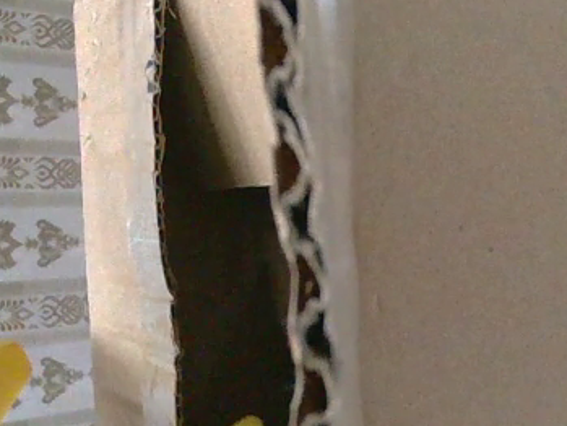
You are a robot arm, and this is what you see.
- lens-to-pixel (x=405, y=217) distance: 4 inches
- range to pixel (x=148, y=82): 6 inches
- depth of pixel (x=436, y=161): 5 inches
